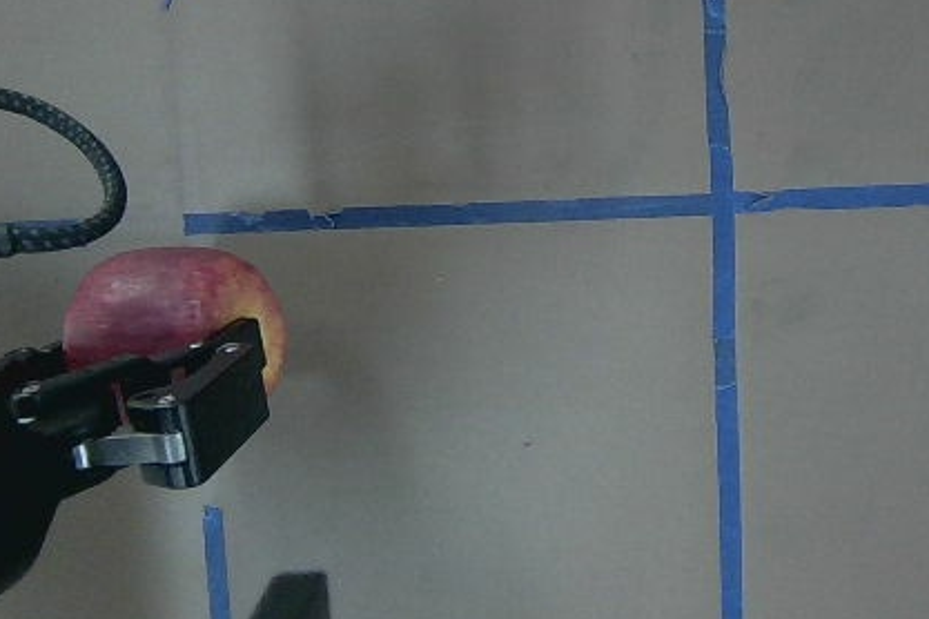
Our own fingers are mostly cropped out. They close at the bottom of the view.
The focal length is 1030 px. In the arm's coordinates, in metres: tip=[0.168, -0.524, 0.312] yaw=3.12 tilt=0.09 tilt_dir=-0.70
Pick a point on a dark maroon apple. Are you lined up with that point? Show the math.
Dark maroon apple: pixel (148, 301)
Where the gripper would land: (641, 320)
Error right in the picture ≈ -0.184 m
Error up in the picture ≈ 0.023 m
Picture right, in the arm's axes = (cos(yaw), sin(yaw)) = (cos(3.12), sin(3.12)) = (-1.000, 0.022)
Picture up, in the arm's axes = (-sin(yaw), cos(yaw)) = (-0.022, -1.000)
Move = error right · picture right + error up · picture up = -0.184 · (-1.000, 0.022) + 0.023 · (-0.022, -1.000) = (0.183, -0.027) m
Target = tip + move = (0.168, -0.524) + (0.183, -0.027) = (0.351, -0.551) m
Length of the move = √(0.183² + (-0.027)²) = 0.185 m
Lined up (within 0.02 m)? 0.185 ≥ 0.02, so no
